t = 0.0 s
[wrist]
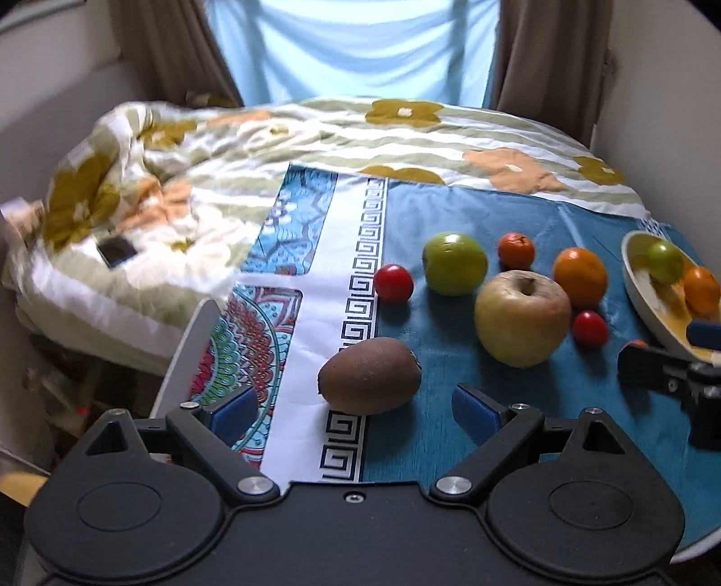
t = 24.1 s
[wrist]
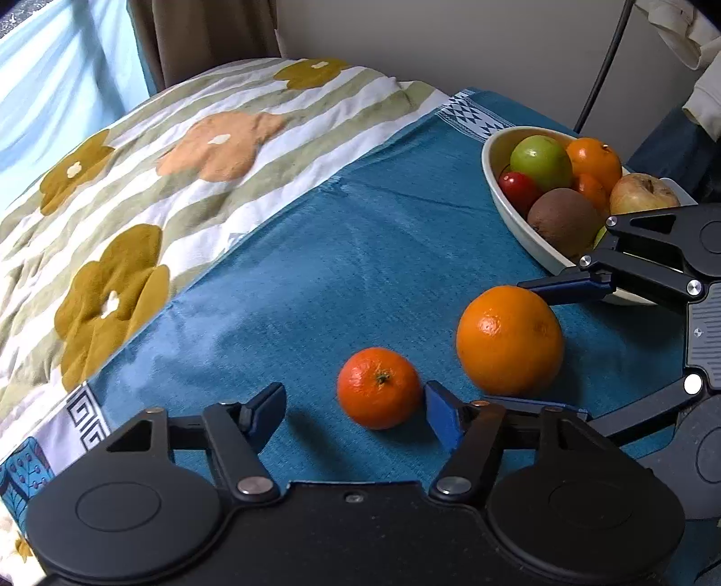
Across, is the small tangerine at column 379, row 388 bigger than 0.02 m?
yes
